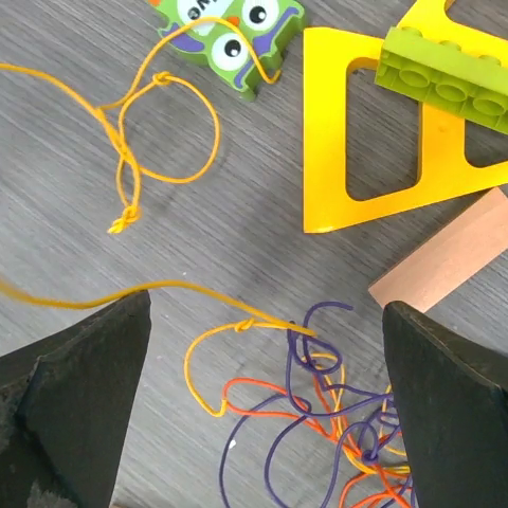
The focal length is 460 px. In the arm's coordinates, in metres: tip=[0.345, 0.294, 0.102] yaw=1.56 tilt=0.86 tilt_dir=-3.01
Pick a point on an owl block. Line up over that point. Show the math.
Owl block: pixel (272, 36)
Spot straight below the gripper: (296, 283)
Offset right in the image ≈ -0.009 m
Offset up in the image ≈ 0.117 m
Image right, in the arm's axes = (cos(yaw), sin(yaw)) = (cos(1.56), sin(1.56)) = (0.011, 1.000)
Image up, in the arm's axes = (-sin(yaw), cos(yaw)) = (-1.000, 0.011)
Move = offset right · image right + offset up · image up = -0.009 · (0.011, 1.000) + 0.117 · (-1.000, 0.011) = (-0.117, -0.008) m
Goal = tip + move = (0.345, 0.294) + (-0.117, -0.008) = (0.228, 0.286) m
Distance to move = √((-0.117)² + (-0.008)²) = 0.117 m
Lined up before moving (within 0.02 m)? 0.117 ≥ 0.02, so no
